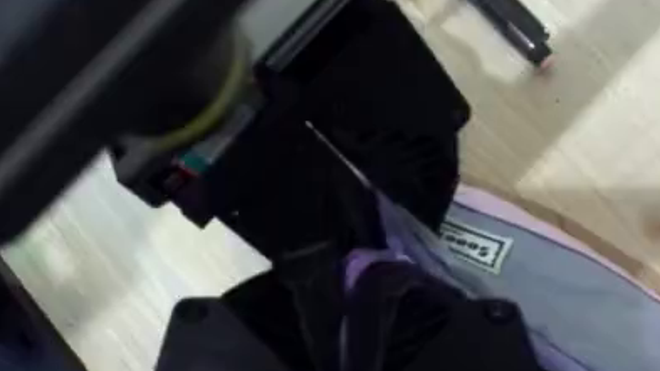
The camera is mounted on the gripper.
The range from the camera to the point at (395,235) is 24 cm.
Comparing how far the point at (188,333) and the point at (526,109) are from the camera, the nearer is the point at (188,333).
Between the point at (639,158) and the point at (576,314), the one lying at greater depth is the point at (639,158).
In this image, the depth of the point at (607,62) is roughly 30 cm.
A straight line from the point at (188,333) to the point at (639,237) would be 25 cm long.
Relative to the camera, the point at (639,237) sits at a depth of 29 cm.
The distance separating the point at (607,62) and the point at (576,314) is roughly 13 cm.
